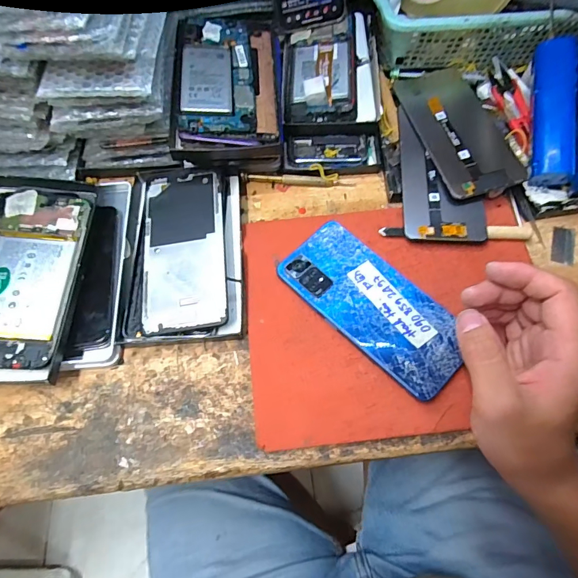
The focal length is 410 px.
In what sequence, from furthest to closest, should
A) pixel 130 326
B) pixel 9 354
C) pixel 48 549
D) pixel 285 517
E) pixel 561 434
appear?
1. pixel 48 549
2. pixel 285 517
3. pixel 130 326
4. pixel 9 354
5. pixel 561 434

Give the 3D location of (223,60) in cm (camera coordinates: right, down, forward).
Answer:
(-6.2, -21.4, 38.3)

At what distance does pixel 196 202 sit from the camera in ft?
1.247

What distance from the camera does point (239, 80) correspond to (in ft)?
1.238

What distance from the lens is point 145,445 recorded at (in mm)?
307

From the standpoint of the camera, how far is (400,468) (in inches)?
19.80

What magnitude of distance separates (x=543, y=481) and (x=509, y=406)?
0.192 ft

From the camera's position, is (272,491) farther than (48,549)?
No

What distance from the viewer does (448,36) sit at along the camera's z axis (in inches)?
16.38

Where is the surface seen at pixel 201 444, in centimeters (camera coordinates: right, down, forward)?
(-6.6, 11.7, 30.7)

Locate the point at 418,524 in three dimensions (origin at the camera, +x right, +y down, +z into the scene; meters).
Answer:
(0.138, 0.250, 0.433)

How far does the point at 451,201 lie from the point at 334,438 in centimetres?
22.9

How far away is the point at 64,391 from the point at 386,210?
1.057 feet

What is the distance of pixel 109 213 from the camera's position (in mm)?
387

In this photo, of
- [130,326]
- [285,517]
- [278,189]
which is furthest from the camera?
[285,517]

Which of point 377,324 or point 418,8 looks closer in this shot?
point 377,324

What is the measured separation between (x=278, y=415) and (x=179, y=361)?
0.308ft

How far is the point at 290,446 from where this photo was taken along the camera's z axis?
302 mm

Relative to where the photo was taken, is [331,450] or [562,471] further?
[331,450]

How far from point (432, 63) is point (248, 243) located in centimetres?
29.1

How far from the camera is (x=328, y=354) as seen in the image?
0.330m

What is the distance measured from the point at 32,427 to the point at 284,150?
0.332 meters

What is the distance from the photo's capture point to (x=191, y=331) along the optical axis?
1.111 feet
